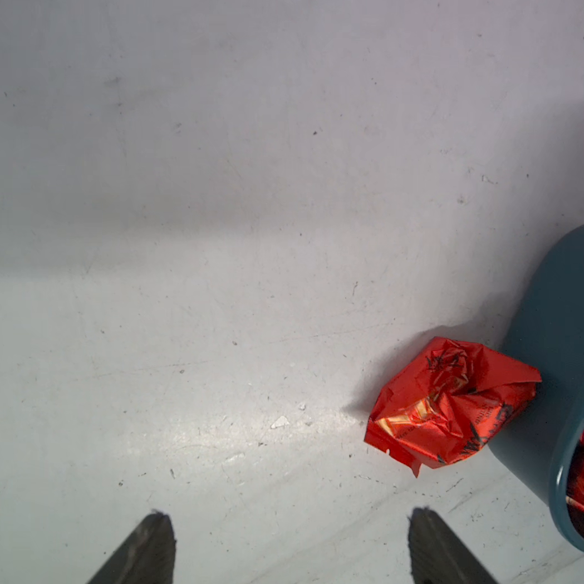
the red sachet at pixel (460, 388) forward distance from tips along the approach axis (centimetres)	8.8
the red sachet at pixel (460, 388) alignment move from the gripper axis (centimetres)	right by 9.5, down by 2.8
